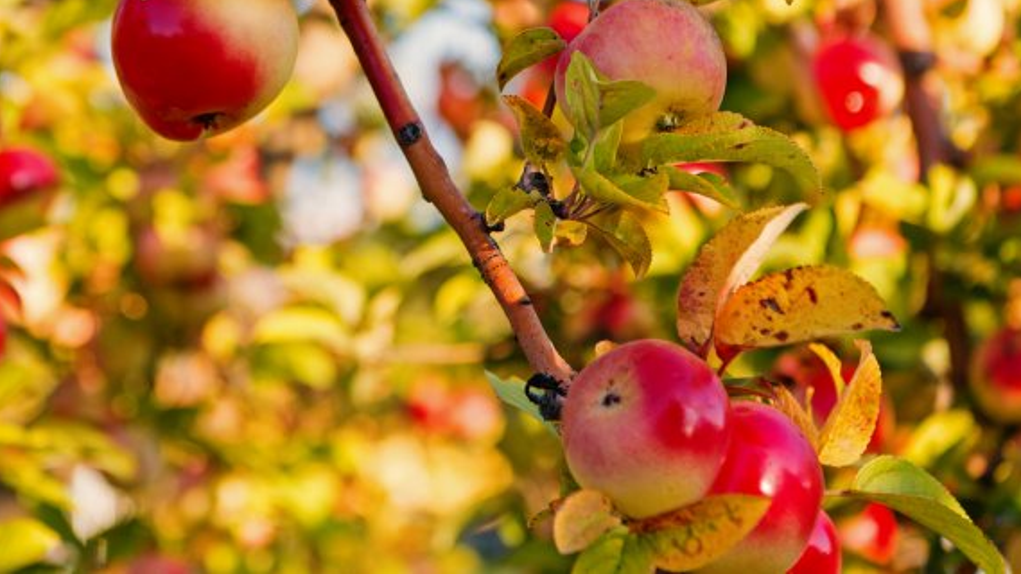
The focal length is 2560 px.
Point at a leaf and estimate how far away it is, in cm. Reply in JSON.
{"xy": [801, 309], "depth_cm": 88.8}
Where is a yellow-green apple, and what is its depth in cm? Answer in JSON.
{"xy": [205, 45], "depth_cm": 92.8}
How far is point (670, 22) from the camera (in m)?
0.916
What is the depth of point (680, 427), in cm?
83.0
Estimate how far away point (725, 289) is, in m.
0.897
